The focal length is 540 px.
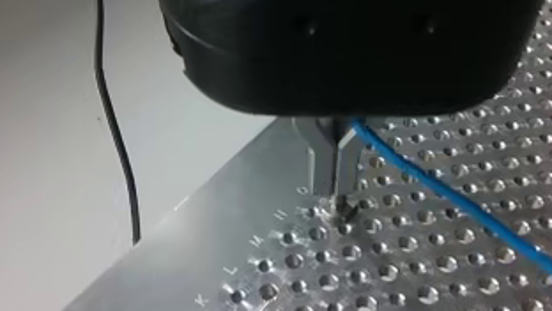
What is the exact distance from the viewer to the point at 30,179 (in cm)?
128.4

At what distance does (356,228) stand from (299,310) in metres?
0.05

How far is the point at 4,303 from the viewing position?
1.06m

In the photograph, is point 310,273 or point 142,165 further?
point 142,165

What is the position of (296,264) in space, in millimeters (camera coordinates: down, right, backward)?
(53, 10, -259)

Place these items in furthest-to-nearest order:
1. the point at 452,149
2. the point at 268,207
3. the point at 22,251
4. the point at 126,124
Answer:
the point at 126,124, the point at 22,251, the point at 452,149, the point at 268,207

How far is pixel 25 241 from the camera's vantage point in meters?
1.16

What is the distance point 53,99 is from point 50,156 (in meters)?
0.23

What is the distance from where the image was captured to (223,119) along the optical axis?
1395mm

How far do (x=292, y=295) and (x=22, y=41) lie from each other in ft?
5.66

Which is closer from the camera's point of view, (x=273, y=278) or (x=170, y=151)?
(x=273, y=278)

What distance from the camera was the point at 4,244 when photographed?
3.788ft

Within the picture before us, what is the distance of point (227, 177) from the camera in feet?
0.99

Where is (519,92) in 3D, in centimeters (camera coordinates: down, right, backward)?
(-4.0, 15.5, -33.8)

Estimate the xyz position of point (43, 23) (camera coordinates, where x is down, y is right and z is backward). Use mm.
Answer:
(-429, -756, -1785)

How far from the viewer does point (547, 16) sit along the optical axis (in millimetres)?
394

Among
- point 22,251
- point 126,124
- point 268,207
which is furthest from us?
point 126,124

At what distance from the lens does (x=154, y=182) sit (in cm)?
124.9

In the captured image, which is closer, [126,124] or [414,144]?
[414,144]

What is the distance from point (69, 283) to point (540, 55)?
0.97m

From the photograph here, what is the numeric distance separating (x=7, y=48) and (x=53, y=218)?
0.76m

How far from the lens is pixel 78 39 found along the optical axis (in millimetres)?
1702

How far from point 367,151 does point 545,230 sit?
10.1cm
